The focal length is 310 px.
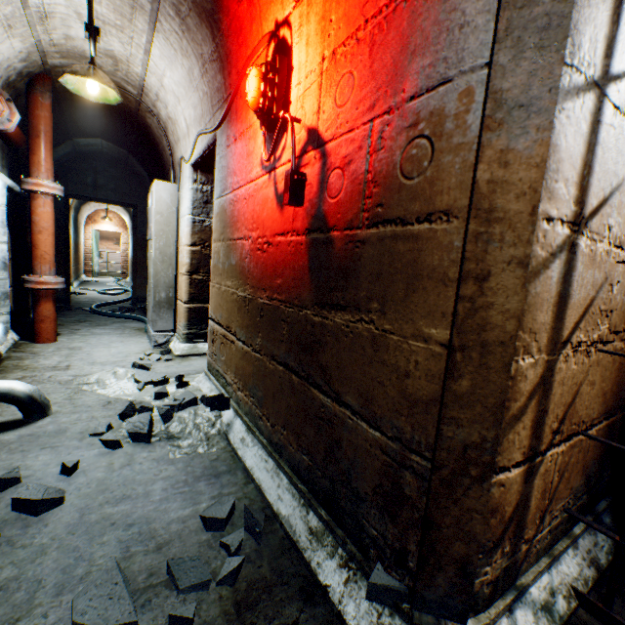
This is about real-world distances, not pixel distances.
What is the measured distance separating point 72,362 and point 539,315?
3787mm

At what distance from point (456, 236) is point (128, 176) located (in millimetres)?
7631

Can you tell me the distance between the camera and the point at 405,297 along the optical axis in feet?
2.93

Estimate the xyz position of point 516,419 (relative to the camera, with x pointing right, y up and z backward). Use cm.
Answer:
(54, -28, -82)

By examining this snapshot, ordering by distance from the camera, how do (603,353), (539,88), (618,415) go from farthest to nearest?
(618,415) → (603,353) → (539,88)

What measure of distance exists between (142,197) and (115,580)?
729 cm

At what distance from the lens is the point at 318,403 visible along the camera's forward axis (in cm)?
127

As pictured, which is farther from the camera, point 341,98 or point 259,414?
point 259,414

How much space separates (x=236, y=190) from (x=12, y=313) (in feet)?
11.8

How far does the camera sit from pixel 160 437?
1909 mm

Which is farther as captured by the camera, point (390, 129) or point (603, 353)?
point (603, 353)

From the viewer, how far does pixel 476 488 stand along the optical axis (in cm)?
80

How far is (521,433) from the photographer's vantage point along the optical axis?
2.78ft

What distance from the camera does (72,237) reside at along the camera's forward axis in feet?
29.4

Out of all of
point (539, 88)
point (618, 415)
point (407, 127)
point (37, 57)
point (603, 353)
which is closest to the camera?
point (539, 88)

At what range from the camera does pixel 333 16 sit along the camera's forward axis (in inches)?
46.6

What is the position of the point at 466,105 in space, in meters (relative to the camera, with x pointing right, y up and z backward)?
(0.37, 0.50, -0.75)

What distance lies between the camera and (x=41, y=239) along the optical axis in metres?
3.49

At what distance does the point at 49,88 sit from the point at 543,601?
18.0 feet

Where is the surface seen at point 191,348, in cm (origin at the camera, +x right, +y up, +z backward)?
(-141, -42, -367)

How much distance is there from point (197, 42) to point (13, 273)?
3.47 metres

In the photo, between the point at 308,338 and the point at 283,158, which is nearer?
the point at 308,338

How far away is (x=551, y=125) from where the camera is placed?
679mm
